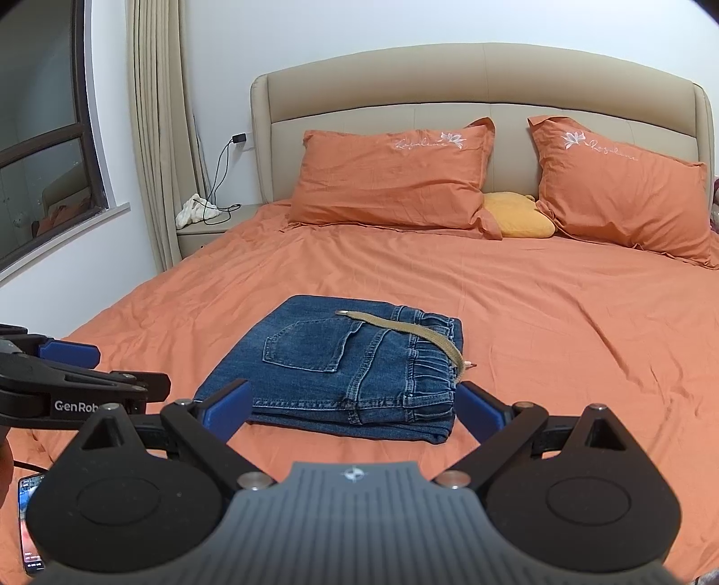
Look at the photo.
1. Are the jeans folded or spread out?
Folded
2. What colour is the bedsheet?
Orange
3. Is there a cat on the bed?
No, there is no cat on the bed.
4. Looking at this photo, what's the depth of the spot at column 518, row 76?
Roughly 850mm.
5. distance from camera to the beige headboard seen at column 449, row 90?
Its depth is about 976mm.
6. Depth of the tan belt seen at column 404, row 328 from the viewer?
It's 455mm away.
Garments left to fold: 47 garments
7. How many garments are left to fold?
There are 47 garments left to fold.
